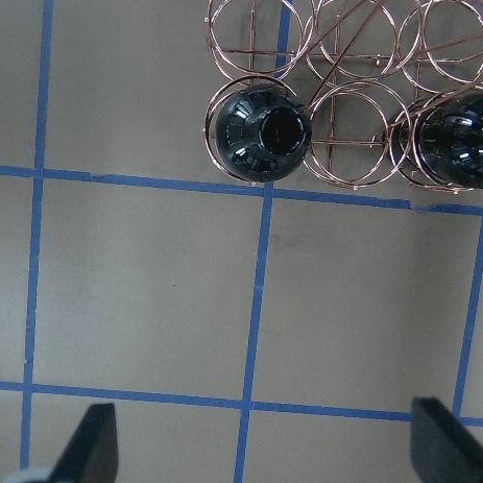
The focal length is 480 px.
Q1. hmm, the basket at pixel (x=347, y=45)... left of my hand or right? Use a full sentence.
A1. The side of the gripper that the basket at pixel (x=347, y=45) is on is the right.

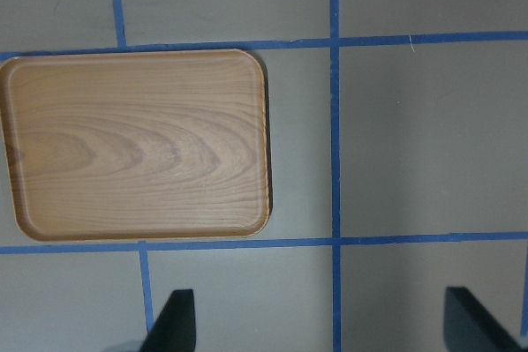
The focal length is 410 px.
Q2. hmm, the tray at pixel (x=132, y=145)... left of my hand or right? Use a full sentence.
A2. The side of the gripper that the tray at pixel (x=132, y=145) is on is the left.

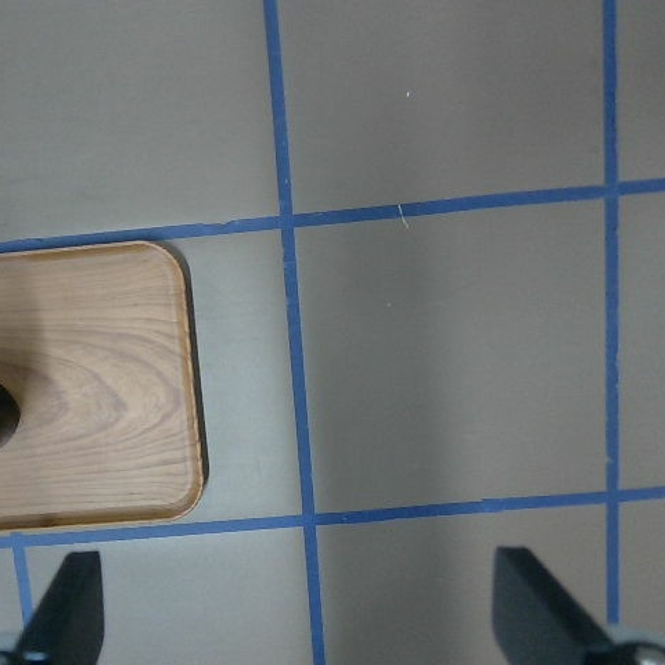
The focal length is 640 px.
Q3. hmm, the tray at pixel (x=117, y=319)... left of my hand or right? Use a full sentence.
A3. The side of the gripper that the tray at pixel (x=117, y=319) is on is the left.

